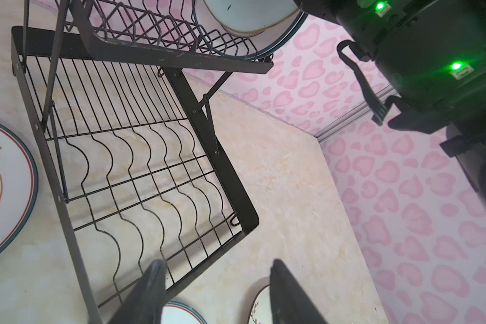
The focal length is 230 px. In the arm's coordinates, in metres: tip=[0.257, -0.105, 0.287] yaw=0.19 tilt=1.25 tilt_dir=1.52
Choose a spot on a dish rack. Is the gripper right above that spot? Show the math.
Dish rack: pixel (235, 181)
Spot straight below the gripper: (79, 320)
Gap right in the picture ~ 0.199 m
Gap up in the picture ~ 0.212 m
Picture right, in the arm's axes = (cos(yaw), sin(yaw)) = (cos(0.19), sin(0.19)) = (0.982, 0.189)
Picture up, in the arm's axes = (-sin(yaw), cos(yaw)) = (-0.189, 0.982)
Move = gap right * picture right + gap up * picture up = 0.199 * (0.982, 0.189) + 0.212 * (-0.189, 0.982) = (0.155, 0.246) m
Target = tip + move = (0.257, -0.105) + (0.155, 0.246) = (0.412, 0.141) m
Distance to move = sqrt(0.155**2 + 0.246**2) = 0.291 m
Lined up (within 0.02 m)? 0.291 >= 0.02, so no
